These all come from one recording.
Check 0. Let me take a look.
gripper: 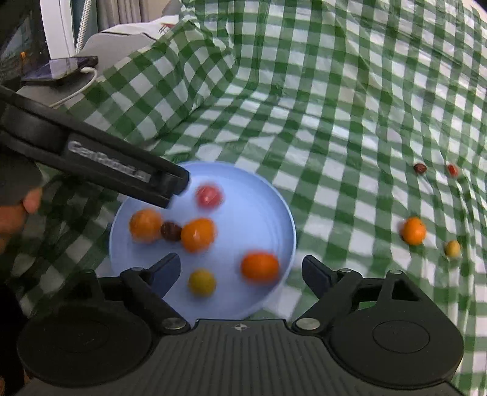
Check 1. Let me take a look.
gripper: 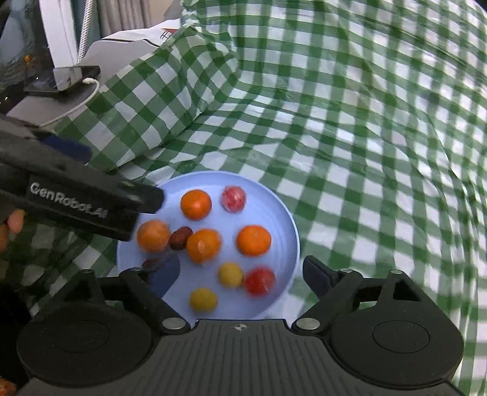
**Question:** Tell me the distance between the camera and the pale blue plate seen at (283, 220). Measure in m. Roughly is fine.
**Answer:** 0.26 metres

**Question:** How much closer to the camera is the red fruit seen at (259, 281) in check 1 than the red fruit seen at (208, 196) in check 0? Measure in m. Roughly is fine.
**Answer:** 0.06 metres

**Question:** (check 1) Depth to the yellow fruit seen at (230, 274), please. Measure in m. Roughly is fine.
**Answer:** 0.22 metres

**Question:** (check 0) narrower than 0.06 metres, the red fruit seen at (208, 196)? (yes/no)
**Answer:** yes

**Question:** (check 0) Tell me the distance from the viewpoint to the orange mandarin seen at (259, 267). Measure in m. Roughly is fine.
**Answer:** 0.21 metres

